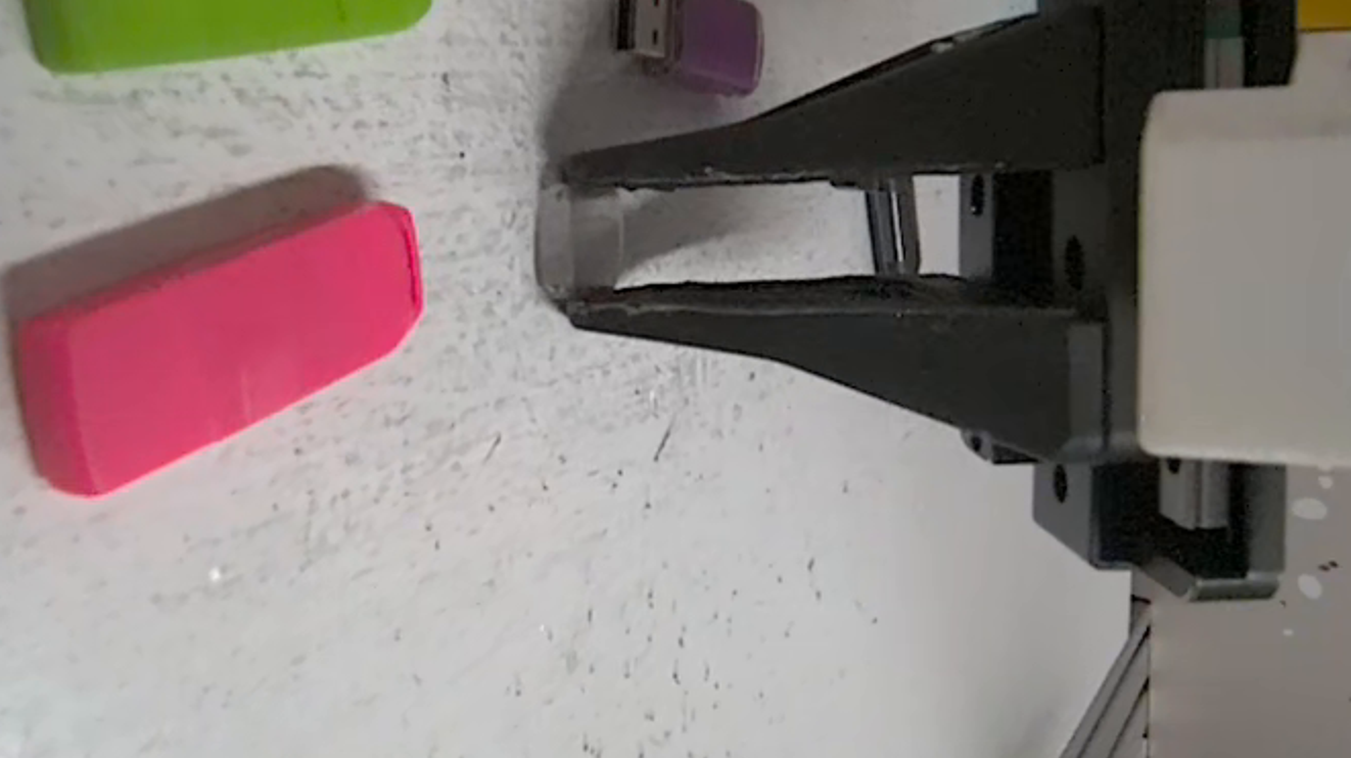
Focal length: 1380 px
[request] Viewed in portrait after an anticlockwise quarter-turn, does the small pink cover at [205, 346] lie toward the bottom or top?
[reply] bottom
[request] Ignoring the half of the frame that the small pink cover at [205, 346] is in, which half remains to look at, right or left?
[reply] right
